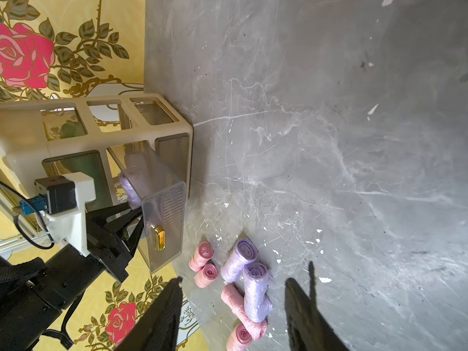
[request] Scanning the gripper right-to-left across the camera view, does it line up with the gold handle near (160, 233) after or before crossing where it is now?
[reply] After.
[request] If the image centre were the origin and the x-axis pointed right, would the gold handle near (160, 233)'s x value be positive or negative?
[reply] Negative.
